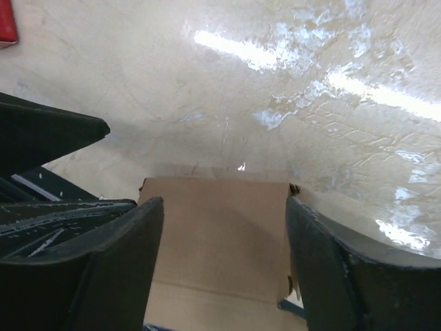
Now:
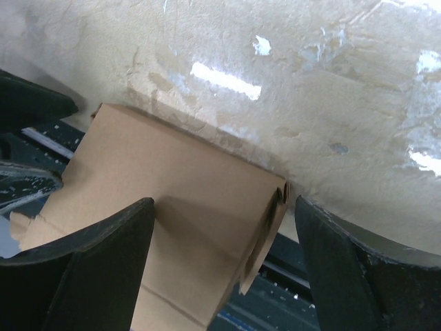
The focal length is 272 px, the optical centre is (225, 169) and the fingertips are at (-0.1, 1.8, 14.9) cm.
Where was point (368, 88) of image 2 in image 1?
[366, 205]
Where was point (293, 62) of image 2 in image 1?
[315, 185]
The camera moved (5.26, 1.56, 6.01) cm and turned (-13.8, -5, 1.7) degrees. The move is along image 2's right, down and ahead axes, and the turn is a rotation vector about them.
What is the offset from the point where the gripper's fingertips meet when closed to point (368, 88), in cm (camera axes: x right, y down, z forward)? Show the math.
Match in image 1: (366, 205)
Lens distortion: small
Corrected for the turn = (366, 205) rotated by (13.8, 5, -1.7) degrees = (398, 134)
Disparity in y = 134 - 88 = 46 px
Pixels from centre = 134 - 169 = -35 px
Depth = (focal length · move down - pixels from centre · move ahead) / disparity = (272 · 1.56 - (-35) · 6.01) / 46 = (424.32 - (-210.35)) / 46 = 634.67 / 46 = 13.8 cm
Right of the camera = (x - centre x) · depth / focal length = (368 - 225) · 13.8 / 272 = 7.3 cm
Down from the camera = (y - centre y) · depth / focal length = (88 - 169) · 13.8 / 272 = -4.1 cm
From the fingertips = (right, down, depth) - fingertips = (7.3, -4.1, 13.8) - (-0.1, 1.8, 14.9) = (7.4, -5.9, -1.1) cm
Between the fingers? no
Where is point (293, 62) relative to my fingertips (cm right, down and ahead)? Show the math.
Match in image 1: (315, 185)
Lens distortion: small
Corrected for the turn = (315, 185) rotated by (13.8, 5, -1.7) degrees = (344, 115)
Disparity in y = 115 - 62 = 53 px
Pixels from centre = 115 - 169 = -54 px
Depth = (focal length · move down - pixels from centre · move ahead) / disparity = (272 · 1.56 - (-54) · 6.01) / 53 = (424.32 - (-324.54)) / 53 = 748.86 / 53 = 14.1 cm
Right of the camera = (x - centre x) · depth / focal length = (293 - 225) · 14.1 / 272 = 3.5 cm
Down from the camera = (y - centre y) · depth / focal length = (62 - 169) · 14.1 / 272 = -5.5 cm
From the fingertips = (right, down, depth) - fingertips = (3.5, -5.5, 14.1) - (-0.1, 1.8, 14.9) = (3.6, -7.3, -0.8) cm
Between the fingers? no
